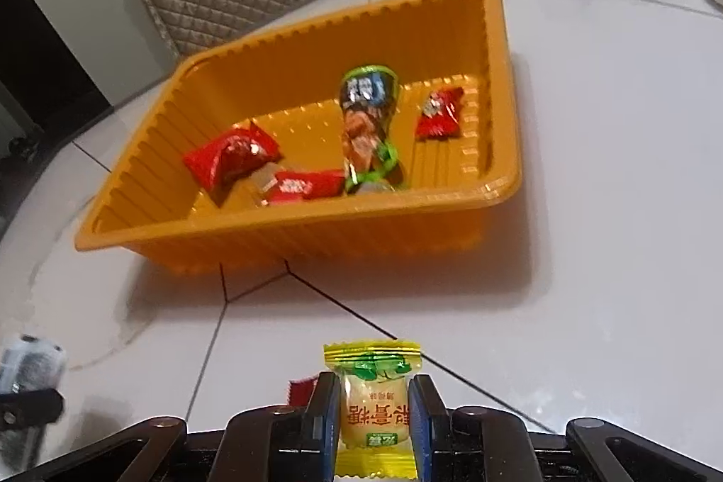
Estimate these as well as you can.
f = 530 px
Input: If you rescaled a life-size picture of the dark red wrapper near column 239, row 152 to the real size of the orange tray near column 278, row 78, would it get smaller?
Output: no
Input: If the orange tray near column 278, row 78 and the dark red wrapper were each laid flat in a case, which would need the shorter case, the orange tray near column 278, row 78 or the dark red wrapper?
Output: the dark red wrapper
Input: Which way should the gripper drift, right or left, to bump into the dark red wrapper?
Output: left
